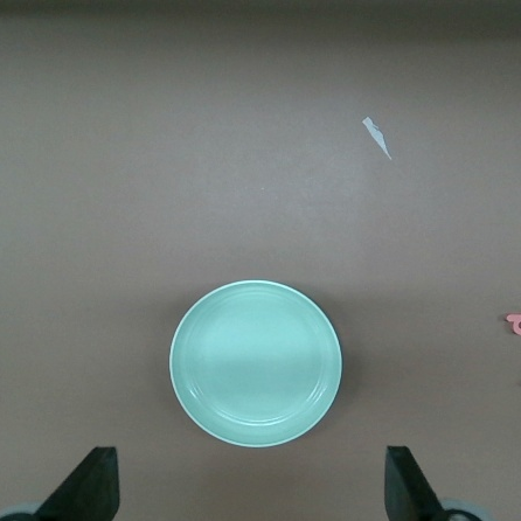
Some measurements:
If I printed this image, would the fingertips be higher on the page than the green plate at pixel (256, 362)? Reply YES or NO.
NO
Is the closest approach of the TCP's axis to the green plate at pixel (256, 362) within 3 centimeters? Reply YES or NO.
NO
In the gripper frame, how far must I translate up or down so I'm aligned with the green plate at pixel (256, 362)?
6.4 centimeters down
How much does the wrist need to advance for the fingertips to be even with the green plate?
37.6 centimeters
